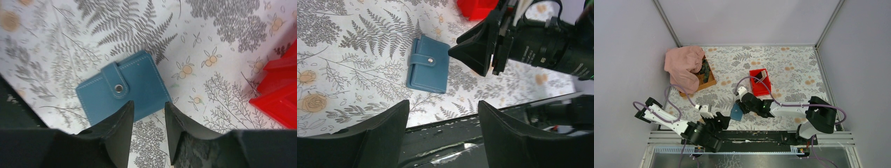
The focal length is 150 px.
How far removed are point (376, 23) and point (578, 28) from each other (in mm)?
299

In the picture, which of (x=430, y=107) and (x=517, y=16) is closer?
(x=517, y=16)

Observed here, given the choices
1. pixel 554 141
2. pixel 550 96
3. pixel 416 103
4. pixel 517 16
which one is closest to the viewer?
pixel 554 141

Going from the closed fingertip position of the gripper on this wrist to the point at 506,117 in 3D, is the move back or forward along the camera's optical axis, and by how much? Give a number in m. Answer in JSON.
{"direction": "back", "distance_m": 0.049}

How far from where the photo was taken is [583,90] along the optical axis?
24.98 inches

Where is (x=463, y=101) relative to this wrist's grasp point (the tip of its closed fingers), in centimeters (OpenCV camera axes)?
(4.1, 1.7, 18.9)

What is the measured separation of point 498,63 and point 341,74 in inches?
9.52

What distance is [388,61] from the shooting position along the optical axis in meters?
0.275

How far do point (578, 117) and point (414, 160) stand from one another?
39.8 cm

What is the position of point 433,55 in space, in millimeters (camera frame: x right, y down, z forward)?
(-25, -59, 297)

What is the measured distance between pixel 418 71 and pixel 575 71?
8.97 inches

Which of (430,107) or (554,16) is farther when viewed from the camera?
(430,107)

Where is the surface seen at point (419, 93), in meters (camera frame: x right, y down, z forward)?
(-0.052, 0.015, 0.292)

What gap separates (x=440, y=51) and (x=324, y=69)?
7.75 inches

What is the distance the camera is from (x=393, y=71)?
0.906 ft

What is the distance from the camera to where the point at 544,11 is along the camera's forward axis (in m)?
0.602

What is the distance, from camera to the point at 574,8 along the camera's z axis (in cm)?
61.7

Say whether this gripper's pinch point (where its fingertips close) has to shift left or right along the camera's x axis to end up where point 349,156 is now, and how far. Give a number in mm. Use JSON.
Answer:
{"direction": "left", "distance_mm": 36}

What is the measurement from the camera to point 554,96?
1.709 feet

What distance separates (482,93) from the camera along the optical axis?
367mm

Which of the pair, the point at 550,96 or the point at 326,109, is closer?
the point at 326,109

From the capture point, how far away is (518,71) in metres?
0.452

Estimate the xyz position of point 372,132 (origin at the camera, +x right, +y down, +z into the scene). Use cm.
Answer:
(-3.8, 2.4, 7.7)

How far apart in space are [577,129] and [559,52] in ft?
1.055

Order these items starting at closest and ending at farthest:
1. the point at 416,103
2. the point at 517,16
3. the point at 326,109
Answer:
the point at 517,16
the point at 326,109
the point at 416,103

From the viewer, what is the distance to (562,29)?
0.563 ft

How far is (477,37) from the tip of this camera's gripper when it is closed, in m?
0.111
